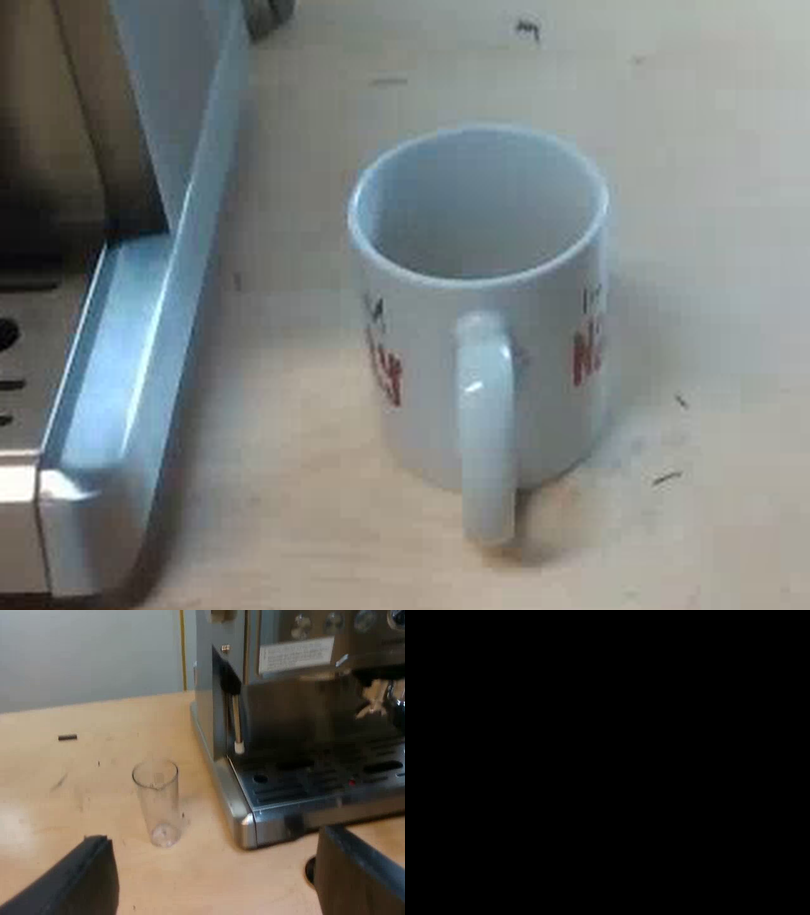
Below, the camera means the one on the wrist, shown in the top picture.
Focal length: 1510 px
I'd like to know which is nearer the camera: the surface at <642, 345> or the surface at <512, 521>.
The surface at <512, 521>.
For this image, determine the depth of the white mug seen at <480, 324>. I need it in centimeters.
44.8 cm.
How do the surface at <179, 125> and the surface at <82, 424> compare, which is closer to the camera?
The surface at <82, 424>.
